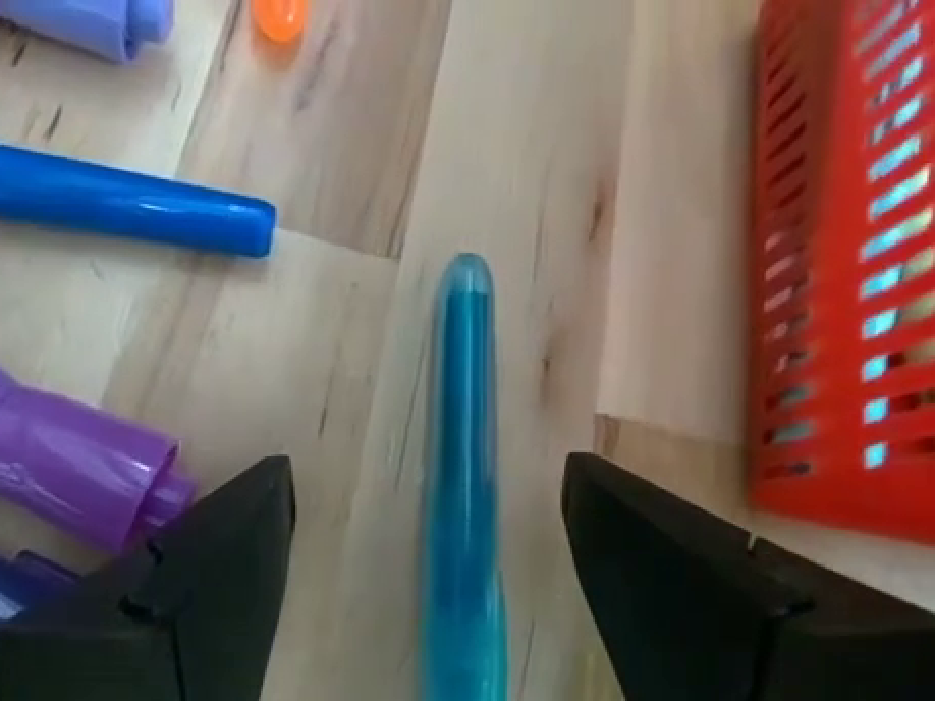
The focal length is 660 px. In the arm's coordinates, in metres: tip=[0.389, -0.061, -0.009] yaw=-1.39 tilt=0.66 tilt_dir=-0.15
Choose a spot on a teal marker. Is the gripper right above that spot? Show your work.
Teal marker: at (467, 490)
Going straight down, the gripper lands at: (438, 476)
Gap right in the image ≈ 0.001 m
Gap up in the image ≈ -0.003 m
Image right, in the arm's axes = (cos(yaw), sin(yaw)) = (cos(-1.39), sin(-1.39)) = (0.180, -0.984)
Image up, in the arm's axes = (-sin(yaw), cos(yaw)) = (0.984, 0.180)
Move = gap right × image right + gap up × image up = 0.001 × (0.180, -0.984) + (-0.003) × (0.984, 0.180) = (-0.003, -0.002) m
New position = tip + move = (0.389, -0.061) + (-0.003, -0.002) = (0.386, -0.063) m
Length of the move = √((-0.003)² + (-0.002)²) = 0.004 m
Lined up (within 0.02 m)? 0.004 < 0.02, so yes
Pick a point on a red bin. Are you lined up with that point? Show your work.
Red bin: at (881, 267)
Going straight down, the gripper lands at: (438, 476)
Gap right in the image ≈ 0.057 m
Gap up in the image ≈ 0.029 m
Image right, in the arm's axes = (cos(yaw), sin(yaw)) = (cos(-1.39), sin(-1.39)) = (0.180, -0.984)
Image up, in the arm's axes = (-sin(yaw), cos(yaw)) = (0.984, 0.180)
Move = gap right × image right + gap up × image up = 0.057 × (0.180, -0.984) + 0.029 × (0.984, 0.180) = (0.039, -0.051) m
New position = tip + move = (0.389, -0.061) + (0.039, -0.051) = (0.428, -0.112) m
Length of the move = √(0.039² + (-0.051)²) = 0.064 m
Lined up (within 0.02 m)? 0.064 ≥ 0.02, so no
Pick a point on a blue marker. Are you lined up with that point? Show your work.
Blue marker: at (17, 180)
Going straight down, the gripper lands at: (438, 476)
Gap right in the image ≈ -0.067 m
Gap up in the image ≈ 0.040 m
Image right, in the arm's axes = (cos(yaw), sin(yaw)) = (cos(-1.39), sin(-1.39)) = (0.180, -0.984)
Image up, in the arm's axes = (-sin(yaw), cos(yaw)) = (0.984, 0.180)
Move = gap right × image right + gap up × image up = -0.067 × (0.180, -0.984) + 0.040 × (0.984, 0.180) = (0.027, 0.073) m
New position = tip + move = (0.389, -0.061) + (0.027, 0.073) = (0.416, 0.012) m
Length of the move = √(0.027² + 0.073²) = 0.078 m
Lined up (within 0.02 m)? 0.078 ≥ 0.02, so no
